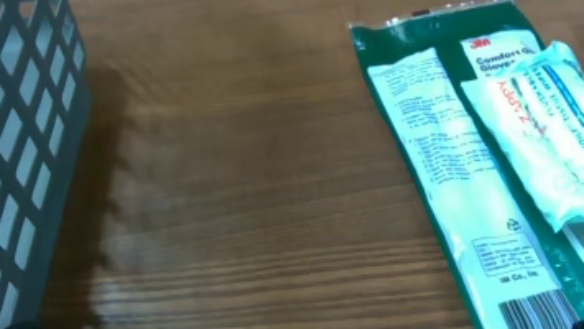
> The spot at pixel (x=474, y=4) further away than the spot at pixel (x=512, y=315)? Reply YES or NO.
YES
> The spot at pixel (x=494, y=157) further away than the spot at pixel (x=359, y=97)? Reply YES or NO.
NO
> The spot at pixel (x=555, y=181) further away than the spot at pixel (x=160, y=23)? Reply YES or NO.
NO
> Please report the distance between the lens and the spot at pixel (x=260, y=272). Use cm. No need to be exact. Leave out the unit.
32
